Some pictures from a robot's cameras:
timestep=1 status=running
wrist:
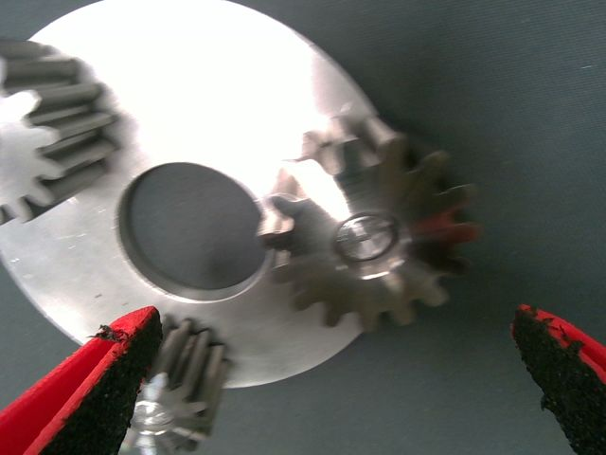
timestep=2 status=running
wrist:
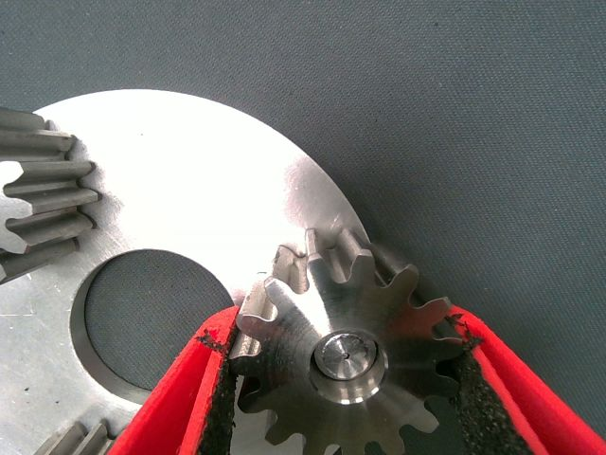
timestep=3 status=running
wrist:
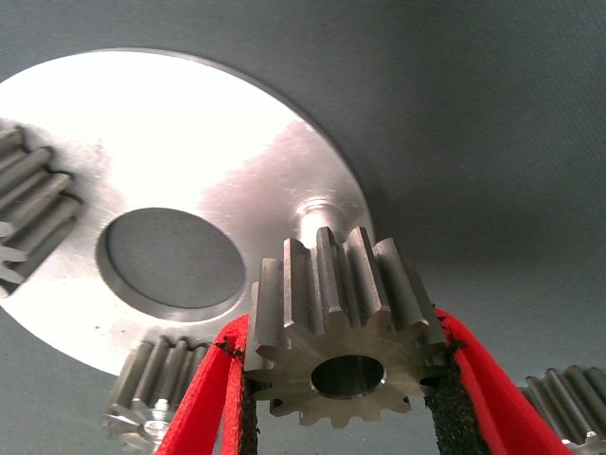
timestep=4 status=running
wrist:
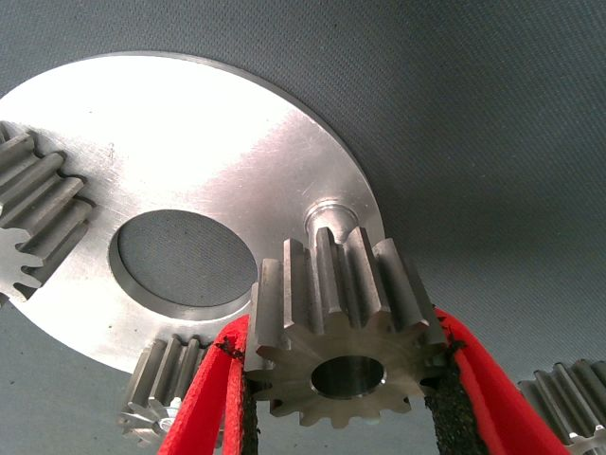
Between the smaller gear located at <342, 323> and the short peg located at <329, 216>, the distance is 5 centimeters.
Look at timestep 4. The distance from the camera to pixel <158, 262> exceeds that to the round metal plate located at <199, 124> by 4 centimeters.
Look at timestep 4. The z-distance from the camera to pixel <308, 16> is 9 centimeters.
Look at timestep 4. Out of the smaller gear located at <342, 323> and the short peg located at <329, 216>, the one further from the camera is the short peg.
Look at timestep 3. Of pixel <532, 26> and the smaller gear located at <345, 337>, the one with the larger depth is pixel <532, 26>.
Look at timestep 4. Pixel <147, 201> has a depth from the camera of 11 centimeters.
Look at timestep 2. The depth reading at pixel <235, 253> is 10 centimeters.
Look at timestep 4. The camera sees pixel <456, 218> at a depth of 12 centimeters.
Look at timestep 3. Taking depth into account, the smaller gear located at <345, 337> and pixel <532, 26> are 9 centimeters apart.
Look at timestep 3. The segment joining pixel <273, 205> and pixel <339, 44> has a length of 5 centimeters.
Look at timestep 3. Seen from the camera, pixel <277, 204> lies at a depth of 11 centimeters.
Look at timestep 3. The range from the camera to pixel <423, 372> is 8 centimeters.
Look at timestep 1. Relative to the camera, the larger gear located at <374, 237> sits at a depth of 9 centimeters.
